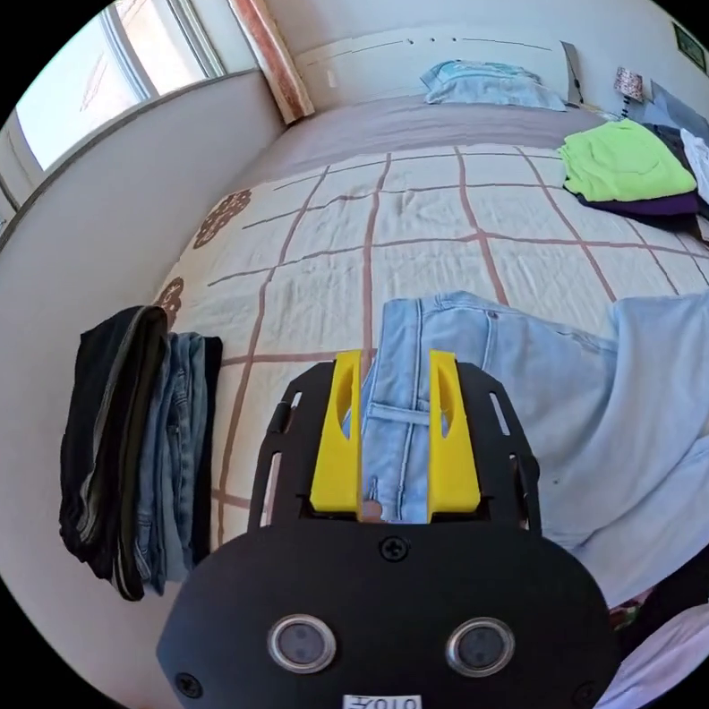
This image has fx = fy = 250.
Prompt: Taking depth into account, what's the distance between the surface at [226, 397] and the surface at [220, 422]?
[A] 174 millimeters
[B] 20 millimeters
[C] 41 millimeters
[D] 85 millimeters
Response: [C]

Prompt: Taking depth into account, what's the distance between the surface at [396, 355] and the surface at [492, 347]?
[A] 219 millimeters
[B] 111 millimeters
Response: [B]

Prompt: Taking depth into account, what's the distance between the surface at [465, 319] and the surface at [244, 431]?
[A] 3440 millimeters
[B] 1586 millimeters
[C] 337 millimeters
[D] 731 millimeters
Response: [C]

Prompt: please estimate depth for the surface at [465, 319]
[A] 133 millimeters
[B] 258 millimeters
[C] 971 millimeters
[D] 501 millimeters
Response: [B]

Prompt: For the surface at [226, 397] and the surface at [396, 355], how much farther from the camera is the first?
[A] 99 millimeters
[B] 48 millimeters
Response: [A]

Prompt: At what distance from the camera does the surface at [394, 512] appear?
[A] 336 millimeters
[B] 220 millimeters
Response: [B]

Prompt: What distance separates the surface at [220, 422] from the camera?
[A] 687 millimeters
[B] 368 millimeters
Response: [B]

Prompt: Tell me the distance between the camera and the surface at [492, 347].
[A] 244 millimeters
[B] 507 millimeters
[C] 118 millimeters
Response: [A]

